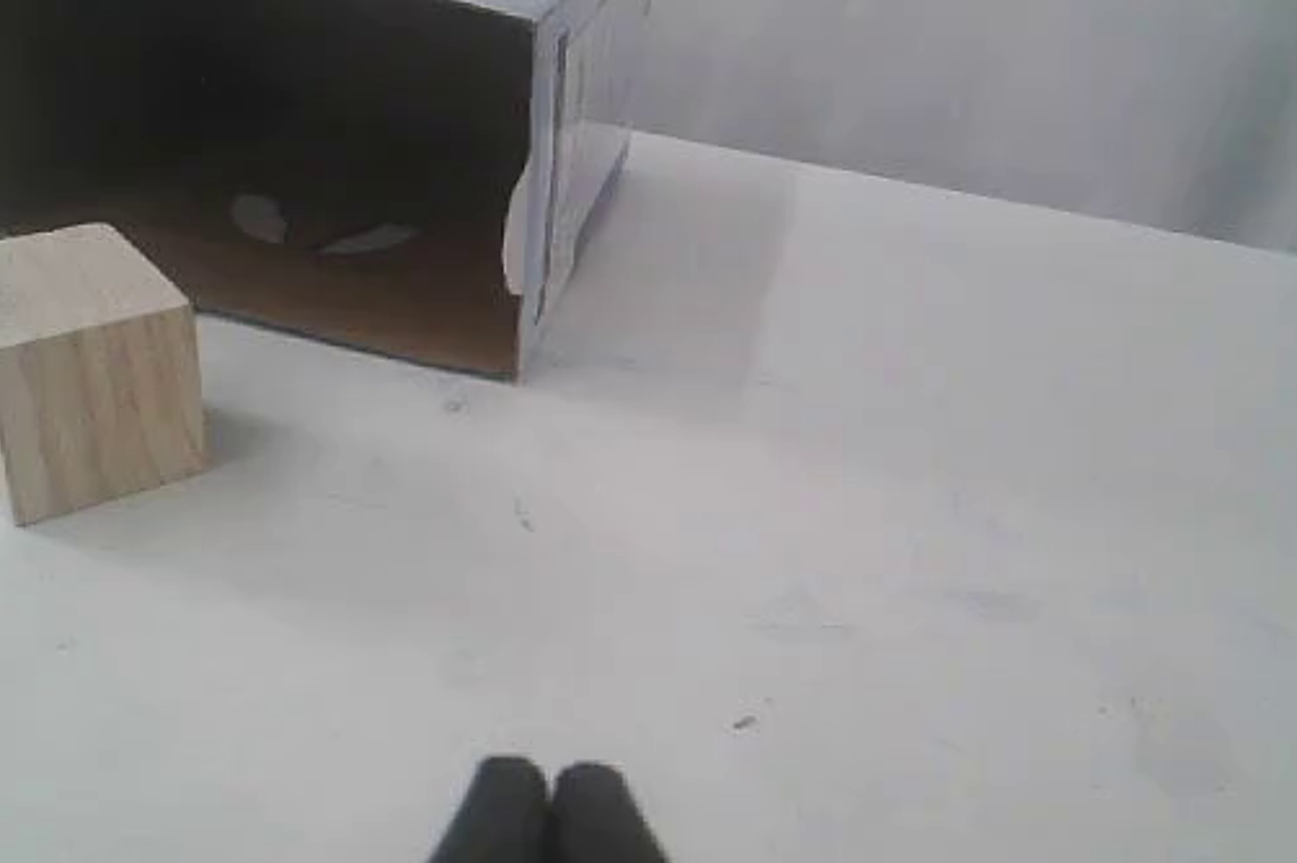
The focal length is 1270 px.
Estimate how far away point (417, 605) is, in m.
0.370
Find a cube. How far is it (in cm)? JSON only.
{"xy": [63, 334], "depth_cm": 35.1}
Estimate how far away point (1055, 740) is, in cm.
35.7
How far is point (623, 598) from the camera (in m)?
0.384
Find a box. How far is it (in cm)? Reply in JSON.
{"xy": [355, 187], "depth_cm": 56.0}
